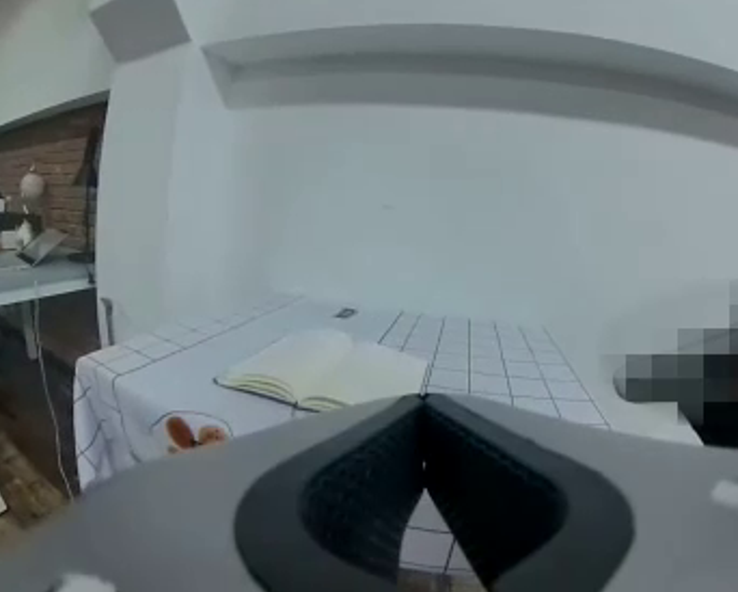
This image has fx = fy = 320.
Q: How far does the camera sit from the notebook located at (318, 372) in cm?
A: 51.0 cm.
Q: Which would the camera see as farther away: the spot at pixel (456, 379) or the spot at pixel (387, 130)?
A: The spot at pixel (387, 130).
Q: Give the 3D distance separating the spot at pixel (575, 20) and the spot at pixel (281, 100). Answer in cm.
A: 83.0 cm.
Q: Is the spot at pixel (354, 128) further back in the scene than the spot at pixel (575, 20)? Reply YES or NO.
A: YES.
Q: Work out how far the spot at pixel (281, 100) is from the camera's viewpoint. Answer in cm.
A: 87.6 cm.
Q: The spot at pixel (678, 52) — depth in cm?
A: 40.8 cm.
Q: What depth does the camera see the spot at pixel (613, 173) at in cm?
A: 66.0 cm.
